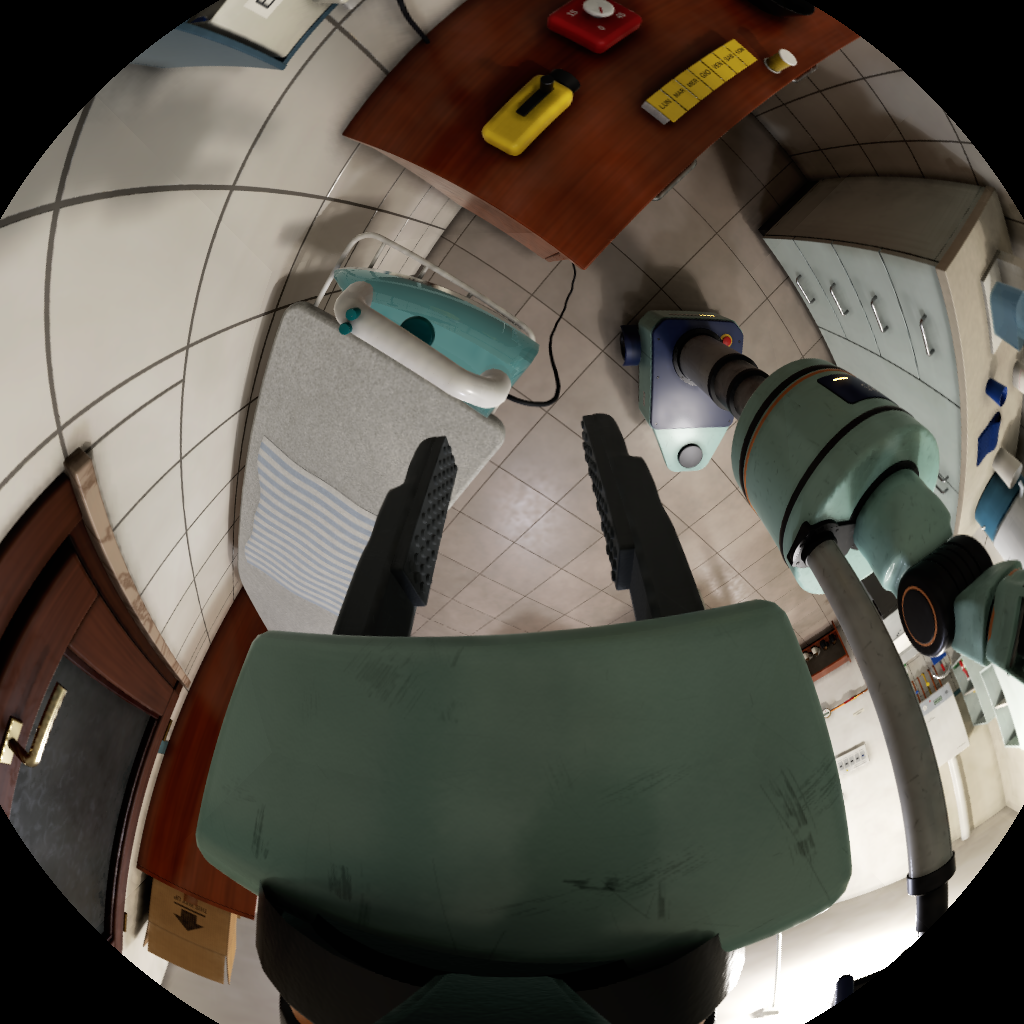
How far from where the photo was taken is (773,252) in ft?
2.52

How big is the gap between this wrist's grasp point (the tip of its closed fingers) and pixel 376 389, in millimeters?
389

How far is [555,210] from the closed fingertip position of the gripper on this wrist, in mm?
363

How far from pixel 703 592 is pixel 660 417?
4.939ft

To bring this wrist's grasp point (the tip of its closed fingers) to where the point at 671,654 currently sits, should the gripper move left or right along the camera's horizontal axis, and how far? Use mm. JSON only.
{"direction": "right", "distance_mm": 17}

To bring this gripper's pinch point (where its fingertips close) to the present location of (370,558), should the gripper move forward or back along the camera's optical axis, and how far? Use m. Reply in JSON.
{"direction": "back", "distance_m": 0.051}

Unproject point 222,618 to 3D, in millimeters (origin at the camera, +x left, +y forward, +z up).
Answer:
(1033, 933, -380)

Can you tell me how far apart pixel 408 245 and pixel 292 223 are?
0.58 metres

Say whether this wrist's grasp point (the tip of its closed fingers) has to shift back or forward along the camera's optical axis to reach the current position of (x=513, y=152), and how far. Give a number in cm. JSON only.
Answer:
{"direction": "forward", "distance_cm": 11.1}

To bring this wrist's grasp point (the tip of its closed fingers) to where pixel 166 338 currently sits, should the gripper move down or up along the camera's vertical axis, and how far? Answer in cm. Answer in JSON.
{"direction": "up", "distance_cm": 16.0}

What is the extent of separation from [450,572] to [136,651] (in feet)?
5.70

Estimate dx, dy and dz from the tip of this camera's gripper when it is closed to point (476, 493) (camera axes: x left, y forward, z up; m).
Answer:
(0.168, 1.525, 0.055)

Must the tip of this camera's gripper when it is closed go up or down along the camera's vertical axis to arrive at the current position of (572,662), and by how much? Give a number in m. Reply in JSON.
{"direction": "down", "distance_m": 0.049}

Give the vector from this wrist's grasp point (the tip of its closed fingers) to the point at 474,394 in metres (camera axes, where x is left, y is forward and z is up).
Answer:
(0.038, 0.194, 0.081)

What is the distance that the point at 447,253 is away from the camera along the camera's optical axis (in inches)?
38.90

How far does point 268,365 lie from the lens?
413 mm

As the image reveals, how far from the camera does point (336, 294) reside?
0.60 meters

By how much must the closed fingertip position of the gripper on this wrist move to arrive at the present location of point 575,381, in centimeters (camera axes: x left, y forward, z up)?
(-24.1, 115.4, 46.8)

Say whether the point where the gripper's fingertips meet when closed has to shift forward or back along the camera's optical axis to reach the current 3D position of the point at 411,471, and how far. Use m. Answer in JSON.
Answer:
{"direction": "back", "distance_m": 0.024}

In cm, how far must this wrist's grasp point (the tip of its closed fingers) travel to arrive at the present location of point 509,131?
37.3
